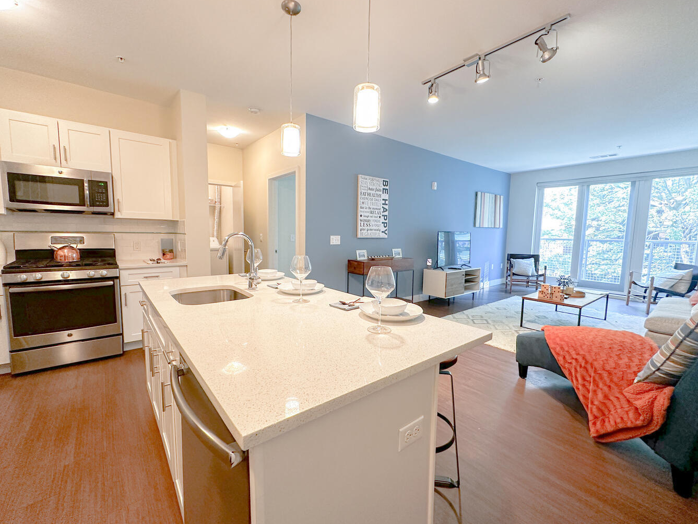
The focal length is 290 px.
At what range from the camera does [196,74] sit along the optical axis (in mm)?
2766

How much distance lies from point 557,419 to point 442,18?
2803 millimetres

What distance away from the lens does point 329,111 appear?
3.53 meters

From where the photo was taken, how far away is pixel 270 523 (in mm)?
640

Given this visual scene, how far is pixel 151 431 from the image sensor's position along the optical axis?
6.07 feet

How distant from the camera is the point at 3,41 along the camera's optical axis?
7.62ft

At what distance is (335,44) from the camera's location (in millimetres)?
2277

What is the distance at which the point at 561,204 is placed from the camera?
6374 millimetres

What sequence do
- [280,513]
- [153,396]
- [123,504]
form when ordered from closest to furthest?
1. [280,513]
2. [123,504]
3. [153,396]

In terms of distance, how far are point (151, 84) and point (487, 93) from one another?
11.2ft

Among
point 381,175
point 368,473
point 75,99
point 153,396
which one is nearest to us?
point 368,473

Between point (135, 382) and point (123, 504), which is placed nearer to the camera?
point (123, 504)

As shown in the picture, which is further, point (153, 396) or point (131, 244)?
point (131, 244)

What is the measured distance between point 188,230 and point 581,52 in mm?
3920

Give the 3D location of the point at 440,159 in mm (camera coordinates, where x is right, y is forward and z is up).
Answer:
(1699, 5440, 1892)

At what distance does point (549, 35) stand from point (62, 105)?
444cm

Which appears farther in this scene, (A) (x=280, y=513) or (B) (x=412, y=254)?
(B) (x=412, y=254)

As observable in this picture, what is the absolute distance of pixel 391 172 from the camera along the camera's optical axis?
4630mm

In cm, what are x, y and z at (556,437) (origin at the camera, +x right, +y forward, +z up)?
(128, 181, -108)

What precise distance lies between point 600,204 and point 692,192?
1206 mm

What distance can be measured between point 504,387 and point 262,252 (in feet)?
12.7

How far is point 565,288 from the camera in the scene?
393cm

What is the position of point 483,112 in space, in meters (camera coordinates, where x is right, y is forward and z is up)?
(1.61, 3.52, 1.80)
